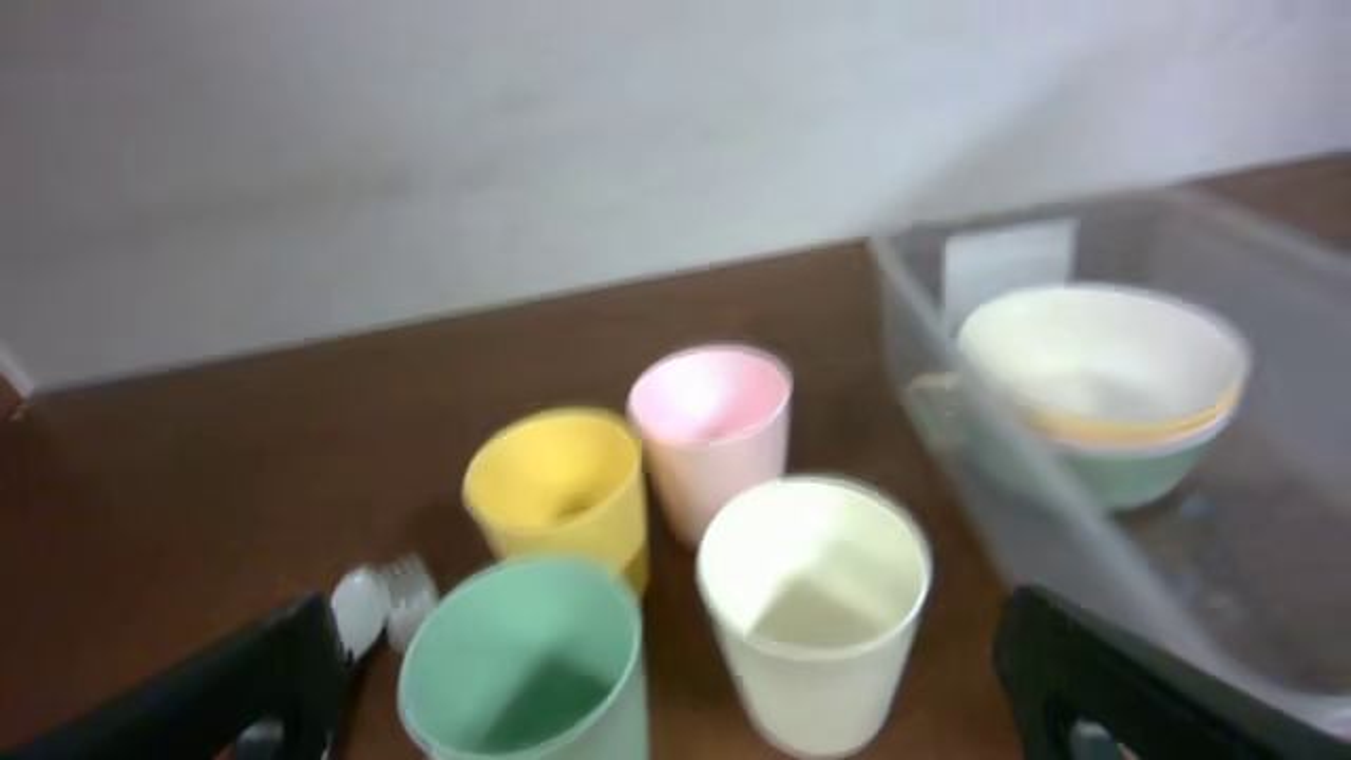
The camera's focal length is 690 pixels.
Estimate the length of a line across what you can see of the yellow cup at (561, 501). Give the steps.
True size ≈ 7.4 cm
Endpoints: (465, 501), (644, 501)
Size in the image = 644 − 465 = 179 px
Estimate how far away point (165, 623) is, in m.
0.363
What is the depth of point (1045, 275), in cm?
43.2
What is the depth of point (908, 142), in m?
0.591
